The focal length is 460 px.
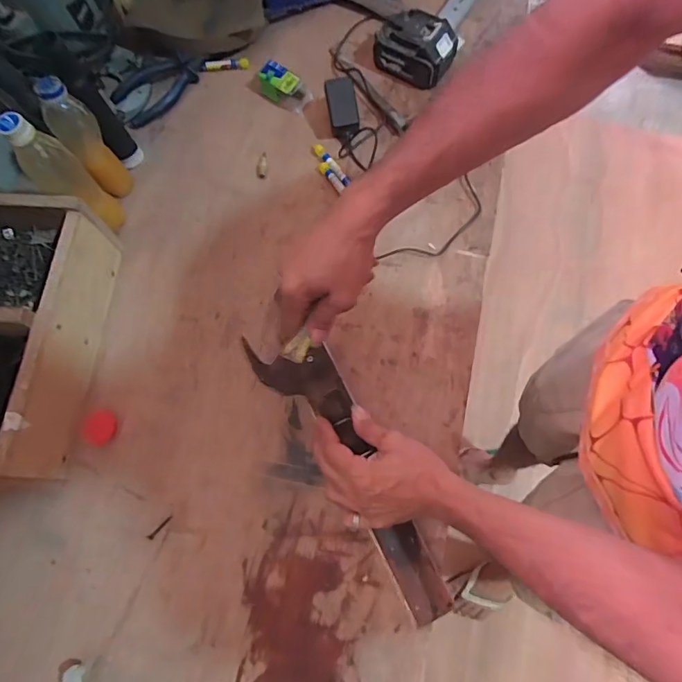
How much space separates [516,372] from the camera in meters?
1.324

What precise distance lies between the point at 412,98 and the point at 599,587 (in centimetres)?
66.9

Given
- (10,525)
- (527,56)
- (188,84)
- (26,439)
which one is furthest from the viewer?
(188,84)

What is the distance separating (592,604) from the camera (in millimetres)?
321

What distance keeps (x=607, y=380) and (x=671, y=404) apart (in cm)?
12.9

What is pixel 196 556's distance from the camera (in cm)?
52.8

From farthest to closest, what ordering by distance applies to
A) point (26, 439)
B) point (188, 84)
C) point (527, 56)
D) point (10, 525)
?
point (188, 84), point (10, 525), point (26, 439), point (527, 56)

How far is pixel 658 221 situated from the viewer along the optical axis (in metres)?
1.328

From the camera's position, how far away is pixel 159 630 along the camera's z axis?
0.509 metres

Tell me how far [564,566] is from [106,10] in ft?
2.829

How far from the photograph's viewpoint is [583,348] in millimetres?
578

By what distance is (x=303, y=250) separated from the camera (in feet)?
1.391

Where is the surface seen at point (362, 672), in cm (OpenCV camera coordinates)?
(2.2, 35.1, 49.0)

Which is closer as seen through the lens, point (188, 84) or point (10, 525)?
point (10, 525)

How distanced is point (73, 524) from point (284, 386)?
312mm

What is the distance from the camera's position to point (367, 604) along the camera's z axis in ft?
1.665

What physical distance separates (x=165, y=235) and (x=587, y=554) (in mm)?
627

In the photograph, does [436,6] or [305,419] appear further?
[436,6]

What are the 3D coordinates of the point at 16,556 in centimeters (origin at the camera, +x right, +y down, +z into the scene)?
(-37.5, 24.9, 53.4)

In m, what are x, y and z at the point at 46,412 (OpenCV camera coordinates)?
(-0.325, 0.078, 0.510)

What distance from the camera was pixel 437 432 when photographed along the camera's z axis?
22.14 inches

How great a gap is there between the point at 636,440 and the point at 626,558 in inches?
5.42

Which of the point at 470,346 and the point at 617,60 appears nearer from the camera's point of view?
the point at 617,60
